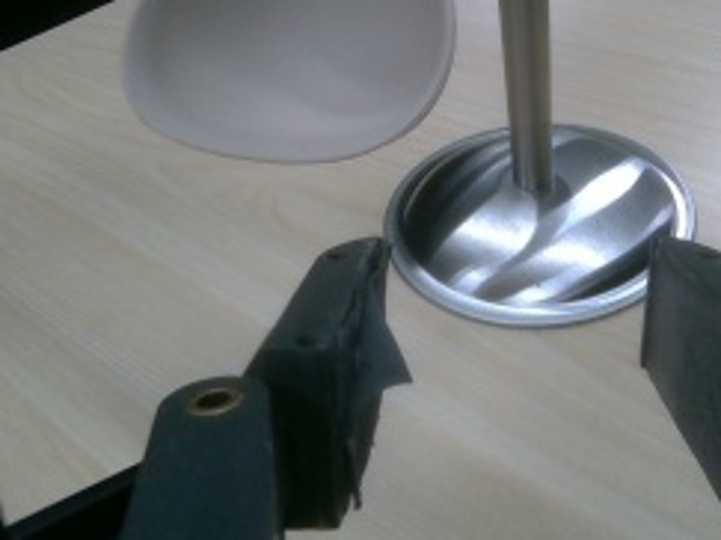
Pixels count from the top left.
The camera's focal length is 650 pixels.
* **depth to the spot at (232,129):** 0.23 m
* **measured distance the spot at (434,286) to the spot at (232,129):** 0.11 m
* **the spot at (378,535) vs the spot at (434,286) nearer:** the spot at (378,535)
* **the spot at (48,318) z-depth:** 0.33 m
* **farther object (the spot at (458,274) | the spot at (224,396)):** the spot at (458,274)
* **real distance the spot at (704,203) to the spot at (458,274):** 0.12 m
* **range to the spot at (704,203):** 0.29 m
